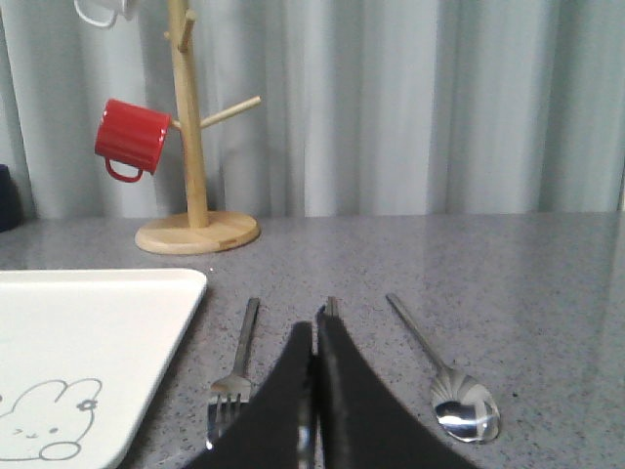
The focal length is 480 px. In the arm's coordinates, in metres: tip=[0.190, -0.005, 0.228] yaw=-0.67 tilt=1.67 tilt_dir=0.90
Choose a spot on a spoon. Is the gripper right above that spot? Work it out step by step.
Spoon: at (450, 382)
Spot straight below the gripper: below the image
Offset right in the image ~ 0.075 m
Offset up in the image ~ 0.155 m
Image right, in the arm's axes = (cos(yaw), sin(yaw)) = (cos(-0.67), sin(-0.67)) = (0.784, -0.621)
Image up, in the arm's axes = (-sin(yaw), cos(yaw)) = (0.621, 0.784)
Move = offset right * image right + offset up * image up = 0.075 * (0.784, -0.621) + 0.155 * (0.621, 0.784) = (0.155, 0.075) m
Goal = tip + move = (0.190, -0.005) + (0.155, 0.075) = (0.345, 0.070) m
Length of the move = sqrt(0.155**2 + 0.075**2) = 0.172 m
Lined up (within 0.02 m)? 0.172 >= 0.02, so no
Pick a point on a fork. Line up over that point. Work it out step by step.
Fork: at (234, 376)
Spot straight below the gripper: below the image
Offset right in the image ~ -0.055 m
Offset up in the image ~ 0.153 m
Image right, in the arm's axes = (cos(yaw), sin(yaw)) = (cos(-0.67), sin(-0.67)) = (0.784, -0.621)
Image up, in the arm's axes = (-sin(yaw), cos(yaw)) = (0.621, 0.784)
Move = offset right * image right + offset up * image up = -0.055 * (0.784, -0.621) + 0.153 * (0.621, 0.784) = (0.052, 0.154) m
Goal = tip + move = (0.190, -0.005) + (0.052, 0.154) = (0.242, 0.149) m
Length of the move = sqrt(0.052**2 + 0.154**2) = 0.163 m
Lined up to begin with (within 0.02 m)? 0.163 >= 0.02, so no
